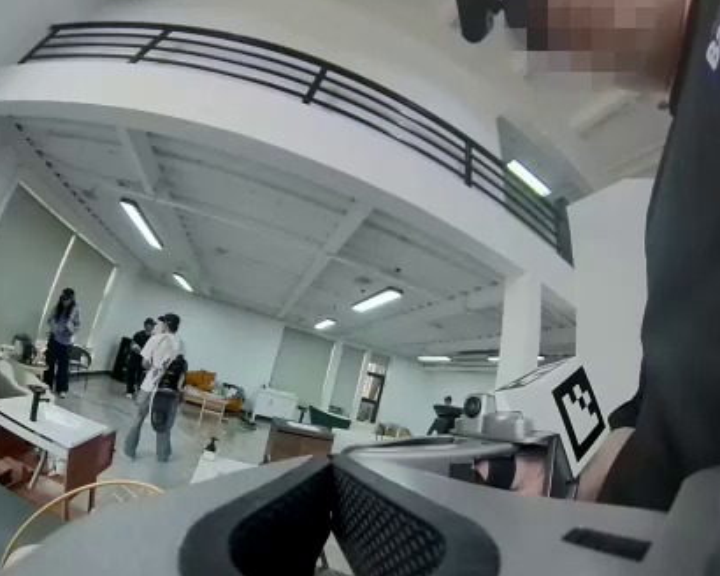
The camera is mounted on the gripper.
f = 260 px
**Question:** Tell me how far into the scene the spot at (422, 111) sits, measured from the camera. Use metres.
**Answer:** 2.28m

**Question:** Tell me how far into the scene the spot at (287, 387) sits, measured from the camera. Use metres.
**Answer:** 4.43m

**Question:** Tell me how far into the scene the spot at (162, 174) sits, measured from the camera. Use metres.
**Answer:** 2.13m

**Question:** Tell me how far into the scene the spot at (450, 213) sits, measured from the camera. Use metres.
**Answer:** 1.87m

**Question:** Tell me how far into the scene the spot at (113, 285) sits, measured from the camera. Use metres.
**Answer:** 3.96m

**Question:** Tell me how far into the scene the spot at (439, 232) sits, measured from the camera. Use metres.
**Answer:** 1.94m

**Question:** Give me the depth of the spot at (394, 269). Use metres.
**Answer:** 3.17m

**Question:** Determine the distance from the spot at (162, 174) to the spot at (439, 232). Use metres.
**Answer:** 2.59m

